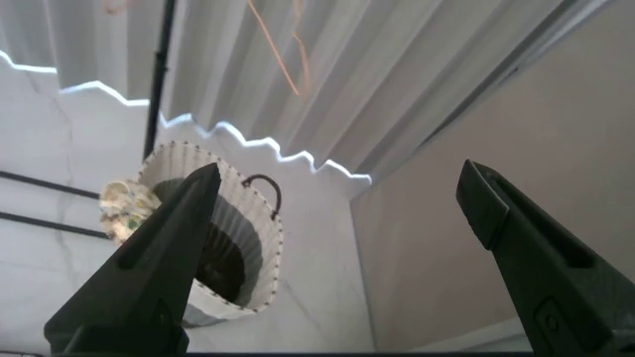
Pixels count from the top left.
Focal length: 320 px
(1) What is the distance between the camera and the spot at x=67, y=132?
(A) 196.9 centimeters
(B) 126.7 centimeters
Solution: (B)
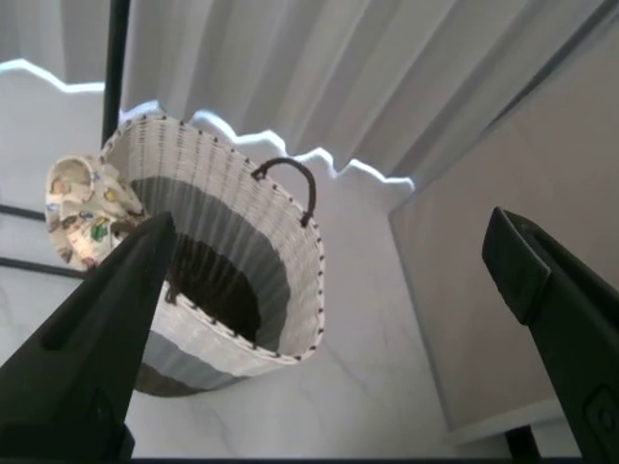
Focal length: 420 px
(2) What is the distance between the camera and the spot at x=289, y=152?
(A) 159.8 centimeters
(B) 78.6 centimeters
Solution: (A)
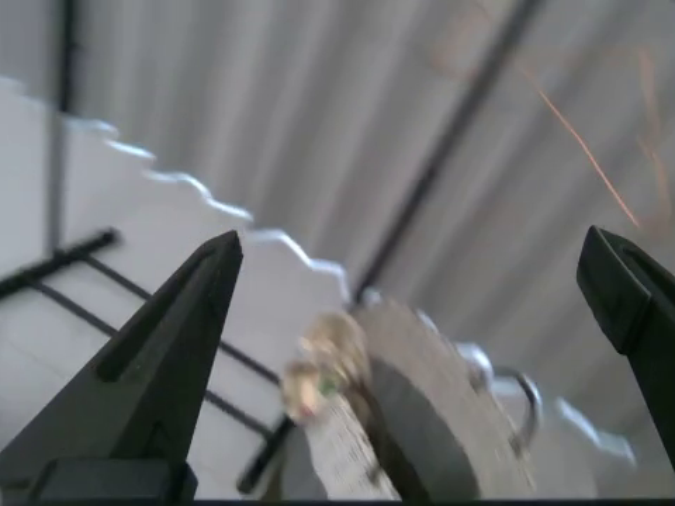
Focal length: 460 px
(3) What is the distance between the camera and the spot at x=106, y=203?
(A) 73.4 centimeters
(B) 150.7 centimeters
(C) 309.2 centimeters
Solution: (B)
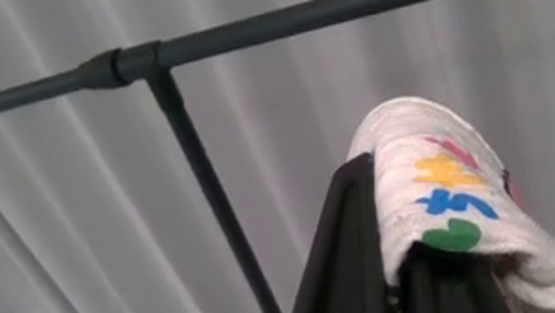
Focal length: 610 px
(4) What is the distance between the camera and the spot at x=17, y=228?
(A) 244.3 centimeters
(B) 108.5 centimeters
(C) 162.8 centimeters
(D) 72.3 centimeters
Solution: (C)
